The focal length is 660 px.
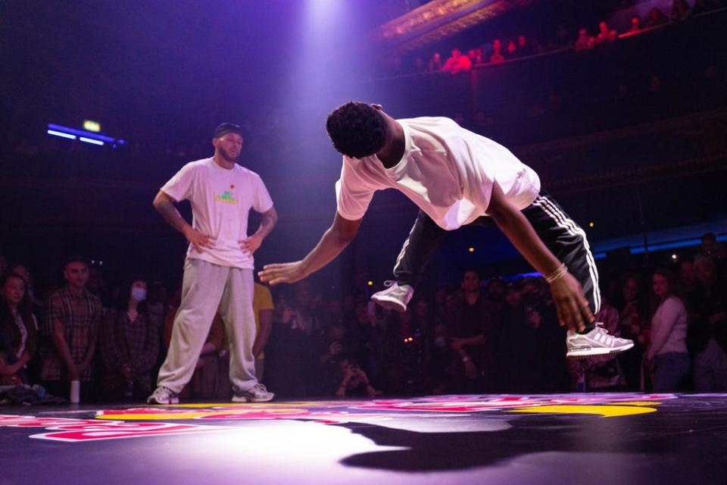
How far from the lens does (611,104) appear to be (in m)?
9.38

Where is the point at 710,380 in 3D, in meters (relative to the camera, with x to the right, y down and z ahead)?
(2.42, 0.96, 4.59)

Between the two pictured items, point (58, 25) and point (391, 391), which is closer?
point (391, 391)

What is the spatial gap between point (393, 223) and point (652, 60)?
463 centimetres

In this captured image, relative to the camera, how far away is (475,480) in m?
0.94

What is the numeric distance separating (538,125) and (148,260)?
6.47m

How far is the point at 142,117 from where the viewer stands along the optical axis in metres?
11.5

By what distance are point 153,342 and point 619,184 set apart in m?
6.22

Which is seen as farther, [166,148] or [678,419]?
[166,148]

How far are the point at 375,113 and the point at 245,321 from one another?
2.63 meters

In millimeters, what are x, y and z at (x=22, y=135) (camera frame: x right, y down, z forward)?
(-5169, -1624, 9977)

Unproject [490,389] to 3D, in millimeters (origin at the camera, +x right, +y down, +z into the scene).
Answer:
(1157, 1337, 6008)

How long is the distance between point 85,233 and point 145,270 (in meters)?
1.08

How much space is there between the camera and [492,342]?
6.11m

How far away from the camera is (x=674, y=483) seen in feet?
2.93

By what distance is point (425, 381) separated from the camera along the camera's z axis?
263 inches

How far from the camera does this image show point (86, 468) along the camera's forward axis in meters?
1.13

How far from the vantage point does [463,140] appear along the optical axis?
2176 millimetres

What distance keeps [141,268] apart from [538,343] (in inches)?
277

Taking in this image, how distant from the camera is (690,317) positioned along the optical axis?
4.84 m

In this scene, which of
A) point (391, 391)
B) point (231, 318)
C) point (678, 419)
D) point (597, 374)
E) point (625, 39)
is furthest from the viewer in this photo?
point (625, 39)

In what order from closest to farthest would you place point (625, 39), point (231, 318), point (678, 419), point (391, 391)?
point (678, 419)
point (231, 318)
point (391, 391)
point (625, 39)

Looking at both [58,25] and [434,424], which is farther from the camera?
[58,25]
